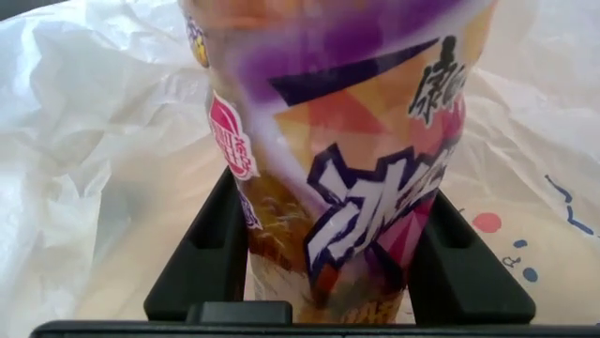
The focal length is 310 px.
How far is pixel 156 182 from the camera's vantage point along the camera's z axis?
181 millimetres

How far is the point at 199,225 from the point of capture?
8.7cm

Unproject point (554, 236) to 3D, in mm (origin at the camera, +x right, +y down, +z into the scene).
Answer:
(146, 39, 174)

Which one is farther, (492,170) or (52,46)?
(492,170)

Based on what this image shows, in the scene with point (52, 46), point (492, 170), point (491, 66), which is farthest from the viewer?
point (492, 170)

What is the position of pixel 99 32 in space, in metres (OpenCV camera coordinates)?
(-0.076, -0.052, 0.118)

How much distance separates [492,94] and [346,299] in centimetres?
11.6

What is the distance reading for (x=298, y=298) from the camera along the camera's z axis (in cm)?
8.6

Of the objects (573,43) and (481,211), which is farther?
(481,211)

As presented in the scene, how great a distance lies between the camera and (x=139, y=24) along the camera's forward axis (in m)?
0.12

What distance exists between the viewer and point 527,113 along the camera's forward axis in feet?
0.45

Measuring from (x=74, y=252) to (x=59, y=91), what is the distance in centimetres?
6.2

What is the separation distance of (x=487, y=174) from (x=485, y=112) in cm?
5.6

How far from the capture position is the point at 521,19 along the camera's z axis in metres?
0.11

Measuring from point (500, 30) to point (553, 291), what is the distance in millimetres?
137

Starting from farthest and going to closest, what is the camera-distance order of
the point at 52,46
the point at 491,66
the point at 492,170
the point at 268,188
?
the point at 492,170 > the point at 491,66 > the point at 52,46 > the point at 268,188

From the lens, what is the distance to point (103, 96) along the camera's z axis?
0.13 m

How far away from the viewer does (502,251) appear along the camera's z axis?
0.19 m

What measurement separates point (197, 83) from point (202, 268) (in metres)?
0.10

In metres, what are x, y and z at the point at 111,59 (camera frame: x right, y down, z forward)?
(-0.075, -0.044, 0.123)

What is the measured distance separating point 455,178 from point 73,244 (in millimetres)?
220

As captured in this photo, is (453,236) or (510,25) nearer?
(453,236)

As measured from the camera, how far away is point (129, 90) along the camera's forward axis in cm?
13.5
